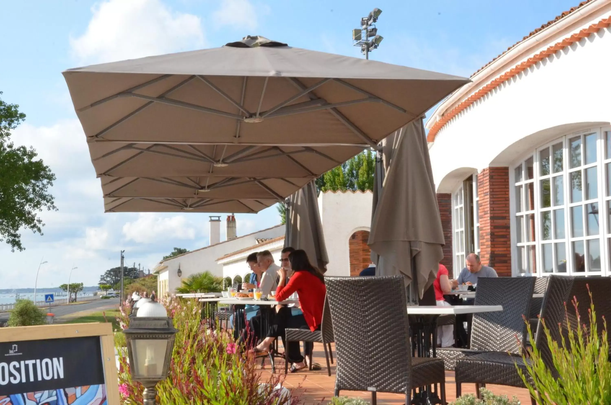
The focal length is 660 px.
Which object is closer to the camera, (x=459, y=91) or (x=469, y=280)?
(x=469, y=280)

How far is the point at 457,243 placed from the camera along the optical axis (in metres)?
12.7

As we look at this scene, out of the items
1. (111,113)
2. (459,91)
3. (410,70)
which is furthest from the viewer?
(459,91)

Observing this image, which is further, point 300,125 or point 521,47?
point 521,47

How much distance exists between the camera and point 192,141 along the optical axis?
21.3 ft

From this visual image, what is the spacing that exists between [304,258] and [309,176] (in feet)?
5.70

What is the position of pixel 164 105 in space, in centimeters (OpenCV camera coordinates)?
(-127, -87, 596)

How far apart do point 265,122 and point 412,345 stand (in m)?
2.70

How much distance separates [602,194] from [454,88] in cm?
418

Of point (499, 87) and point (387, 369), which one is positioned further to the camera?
point (499, 87)

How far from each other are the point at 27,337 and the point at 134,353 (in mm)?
490

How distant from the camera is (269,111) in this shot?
5648 millimetres

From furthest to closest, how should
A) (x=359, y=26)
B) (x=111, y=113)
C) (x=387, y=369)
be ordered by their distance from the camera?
1. (x=359, y=26)
2. (x=111, y=113)
3. (x=387, y=369)

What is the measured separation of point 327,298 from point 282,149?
10.7 feet

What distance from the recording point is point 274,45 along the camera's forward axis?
5414 mm

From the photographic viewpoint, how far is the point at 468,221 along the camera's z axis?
12227 millimetres

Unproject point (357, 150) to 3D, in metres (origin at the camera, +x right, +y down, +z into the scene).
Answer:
(0.58, -0.59, 7.38)

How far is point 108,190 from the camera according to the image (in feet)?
29.4

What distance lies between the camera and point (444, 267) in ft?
26.1

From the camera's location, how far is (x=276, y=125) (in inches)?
254

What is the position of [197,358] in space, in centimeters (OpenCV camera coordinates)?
(-63, 91, 384)

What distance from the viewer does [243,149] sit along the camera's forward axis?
7.83 m

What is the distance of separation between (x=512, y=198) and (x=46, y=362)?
29.8 feet
